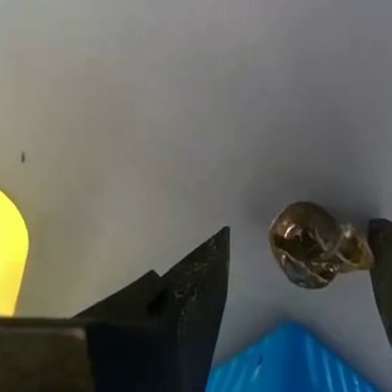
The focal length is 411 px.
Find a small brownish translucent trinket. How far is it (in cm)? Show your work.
Position in the image: (314, 244)
Edge pixels: (300, 201), (334, 279)
Size in pixels = √((334 − 300)² + (279 − 201)²) = 85 px
Actual size ≈ 2.3 cm
Distance = focal length × actual size ÷ size in pixels = 411 × 2.3 ÷ 85 = 11.1 cm
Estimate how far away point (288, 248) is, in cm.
10.9
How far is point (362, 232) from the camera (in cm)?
11.2
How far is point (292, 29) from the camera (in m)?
0.092
